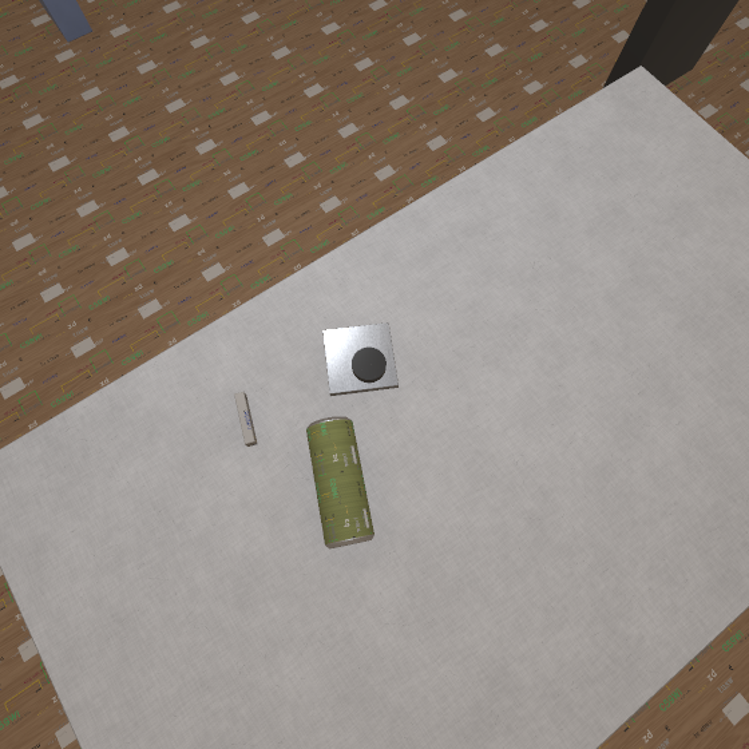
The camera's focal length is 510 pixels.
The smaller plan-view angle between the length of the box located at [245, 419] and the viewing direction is 18°.
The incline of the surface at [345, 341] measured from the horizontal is 0°.
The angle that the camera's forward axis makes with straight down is 19°.
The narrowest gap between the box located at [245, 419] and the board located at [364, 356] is 3.8 inches.
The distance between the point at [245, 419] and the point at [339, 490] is 5.7 inches.
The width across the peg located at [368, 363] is 1.6 inches.
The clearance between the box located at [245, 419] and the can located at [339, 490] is 2.4 inches.
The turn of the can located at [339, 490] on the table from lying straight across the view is 79°.
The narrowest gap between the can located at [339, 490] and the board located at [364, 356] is 1.5 inches.
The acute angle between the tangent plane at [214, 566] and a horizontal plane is 0°.
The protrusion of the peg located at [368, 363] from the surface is 0.5 inches.
